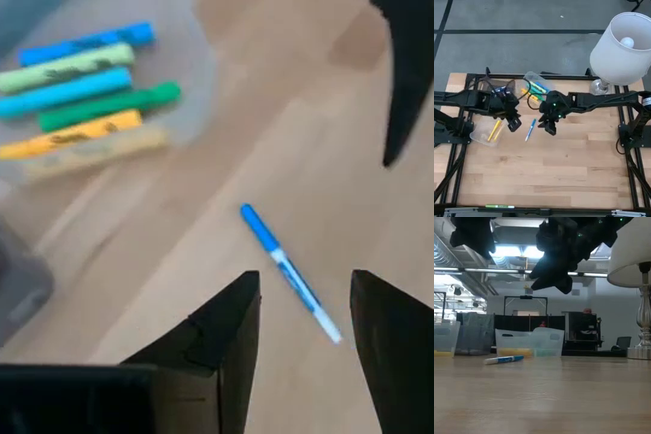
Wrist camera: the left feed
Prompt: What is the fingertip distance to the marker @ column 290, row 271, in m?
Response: About 0.218 m.

